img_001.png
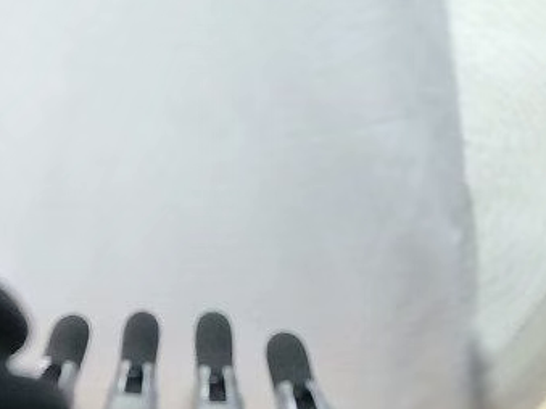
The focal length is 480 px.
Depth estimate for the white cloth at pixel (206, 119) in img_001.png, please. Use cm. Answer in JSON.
{"result_cm": 33.2}
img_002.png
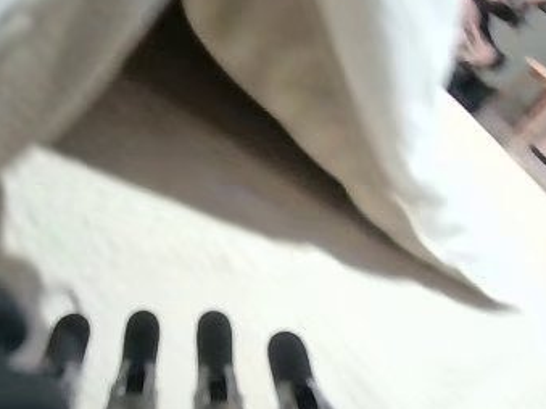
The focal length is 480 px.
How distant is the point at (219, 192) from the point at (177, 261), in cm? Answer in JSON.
{"result_cm": 7.0}
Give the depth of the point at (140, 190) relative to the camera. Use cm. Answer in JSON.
{"result_cm": 27.6}
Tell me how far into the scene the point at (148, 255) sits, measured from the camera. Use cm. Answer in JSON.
{"result_cm": 25.5}
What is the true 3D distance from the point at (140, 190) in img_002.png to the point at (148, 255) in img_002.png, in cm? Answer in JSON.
{"result_cm": 4.3}
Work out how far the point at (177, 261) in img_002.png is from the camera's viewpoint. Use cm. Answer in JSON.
{"result_cm": 26.6}
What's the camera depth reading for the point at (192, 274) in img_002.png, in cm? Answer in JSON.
{"result_cm": 26.9}
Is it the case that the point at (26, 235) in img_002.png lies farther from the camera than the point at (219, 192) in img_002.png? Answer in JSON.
{"result": false}
